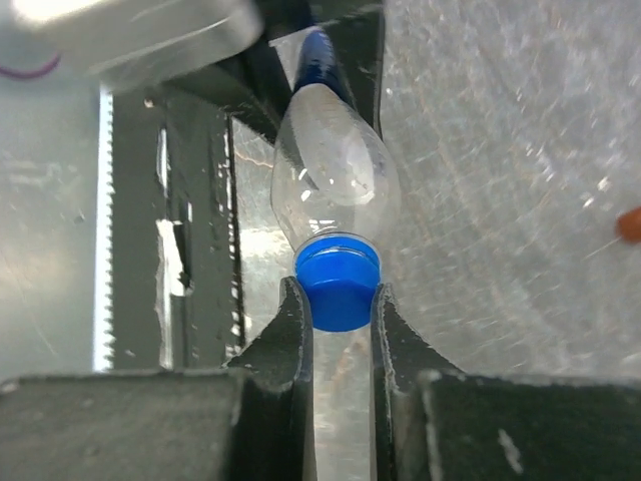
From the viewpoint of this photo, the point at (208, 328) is 390 millimetres away.
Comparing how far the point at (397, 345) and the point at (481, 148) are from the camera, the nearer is the point at (397, 345).
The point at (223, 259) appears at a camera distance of 404 millimetres.
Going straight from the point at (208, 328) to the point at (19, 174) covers 245 millimetres.
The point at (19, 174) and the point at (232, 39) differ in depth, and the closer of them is the point at (232, 39).
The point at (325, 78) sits 192 millimetres from the camera.
